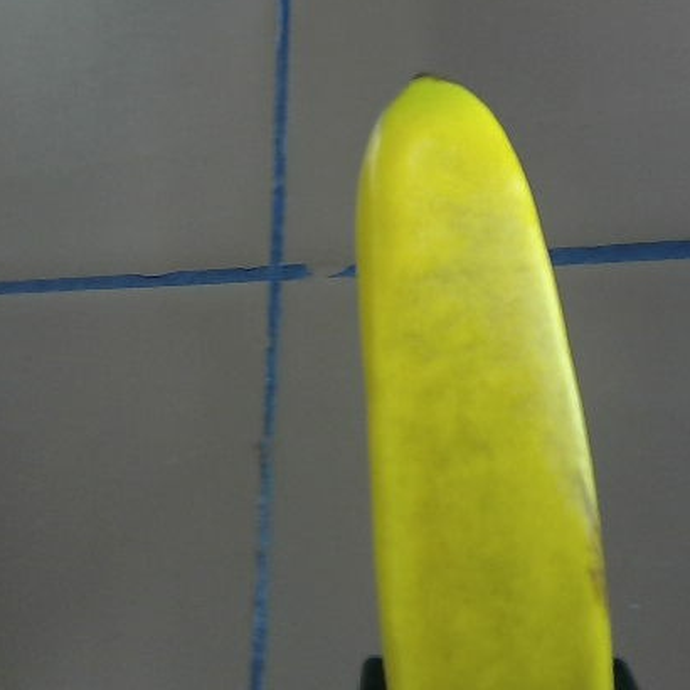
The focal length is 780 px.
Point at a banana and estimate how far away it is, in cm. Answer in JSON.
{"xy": [487, 537], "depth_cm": 11.5}
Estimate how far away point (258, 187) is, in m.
0.520
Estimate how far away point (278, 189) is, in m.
0.514
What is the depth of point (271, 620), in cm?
46.2
